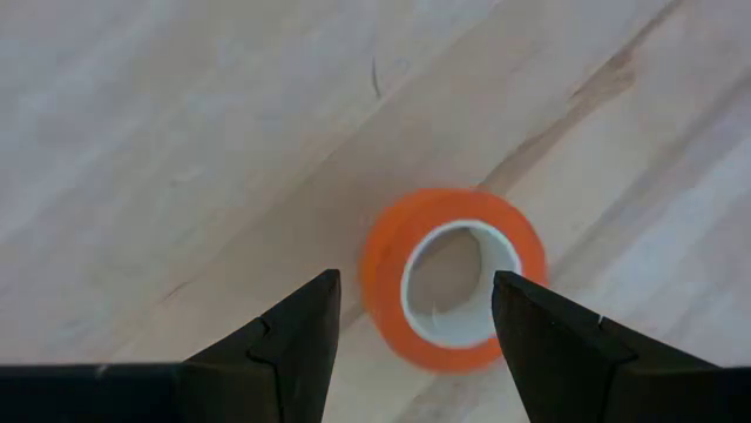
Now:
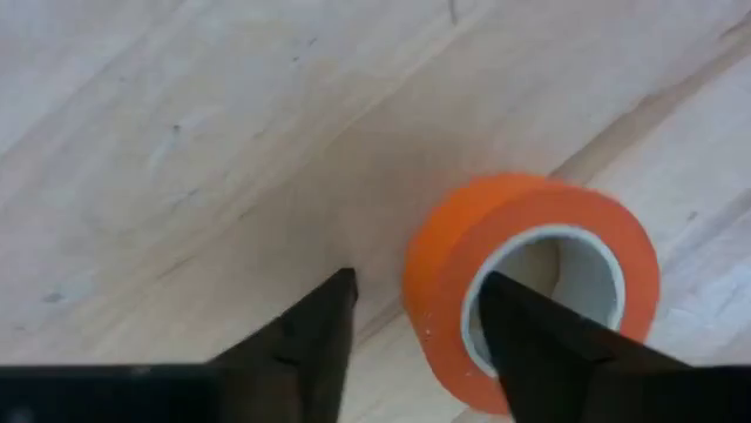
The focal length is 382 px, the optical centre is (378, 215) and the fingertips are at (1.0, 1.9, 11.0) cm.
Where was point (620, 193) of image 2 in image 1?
[522, 207]
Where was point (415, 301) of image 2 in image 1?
[368, 289]
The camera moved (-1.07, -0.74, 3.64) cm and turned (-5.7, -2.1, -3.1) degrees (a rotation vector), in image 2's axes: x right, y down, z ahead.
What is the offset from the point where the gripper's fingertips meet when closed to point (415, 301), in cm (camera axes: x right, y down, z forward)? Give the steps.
In image 1: (368, 289)
Lens distortion: small
Corrected for the turn = (368, 289) rotated by (5.7, 2.1, 3.1) degrees = (379, 250)
Disparity in y = 250 - 301 = -51 px
Pixels from centre = 250 - 215 = 35 px
Depth = (focal length × move down - pixels from centre × move ahead) / disparity = (382 × (-0.74) - 35 × 3.64) / (-51) = (-282.68 - 127.4) / (-51) = -410.08 / (-51) = 8.0 cm
Right of the camera = (x - centre x) × depth / focal length = (415 - 378) × 8.0 / 382 = 0.8 cm
Down from the camera = (y - centre y) × depth / focal length = (301 - 215) × 8.0 / 382 = 1.8 cm
Offset = (right, down, depth) - fingertips = (0.8, 1.8, 8.0) - (1.0, 1.9, 11.0) = (-0.2, -0.1, -3.0) cm
Between the fingers? maybe
